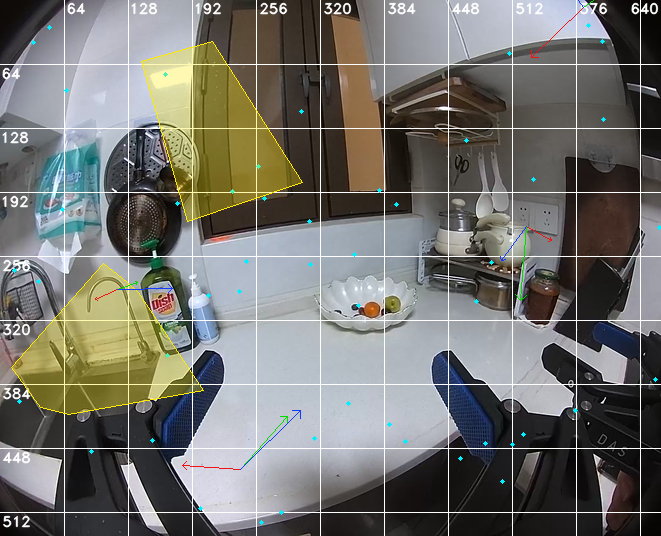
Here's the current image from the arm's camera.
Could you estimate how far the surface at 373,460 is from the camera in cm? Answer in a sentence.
The camera is separated from the surface at 373,460 by 28.5 centimetres.
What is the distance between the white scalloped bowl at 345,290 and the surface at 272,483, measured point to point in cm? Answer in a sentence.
The actual distance between the white scalloped bowl at 345,290 and the surface at 272,483 is close to 61.0 centimetres.
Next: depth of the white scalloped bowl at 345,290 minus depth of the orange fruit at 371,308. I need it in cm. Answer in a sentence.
Measured from the camera, the white scalloped bowl at 345,290 sits behind the orange fruit at 371,308 by 12.0 centimetres.
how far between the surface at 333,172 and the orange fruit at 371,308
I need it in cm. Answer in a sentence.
The direct distance between the surface at 333,172 and the orange fruit at 371,308 works out to 45.7 centimetres.
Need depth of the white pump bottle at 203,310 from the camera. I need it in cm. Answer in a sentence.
Measured from the camera, the white pump bottle at 203,310 is 57.8 centimetres away.
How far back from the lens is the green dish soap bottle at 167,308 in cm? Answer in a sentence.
The camera is separated from the green dish soap bottle at 167,308 by 52.4 centimetres.
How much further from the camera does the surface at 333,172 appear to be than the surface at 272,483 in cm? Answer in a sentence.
Relative to the surface at 272,483, the surface at 333,172 is further back by 53.1 centimetres.
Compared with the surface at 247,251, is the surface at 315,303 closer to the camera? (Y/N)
N
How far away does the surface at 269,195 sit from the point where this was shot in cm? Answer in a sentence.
The camera is separated from the surface at 269,195 by 74.7 centimetres.
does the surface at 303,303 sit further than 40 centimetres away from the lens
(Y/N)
Y
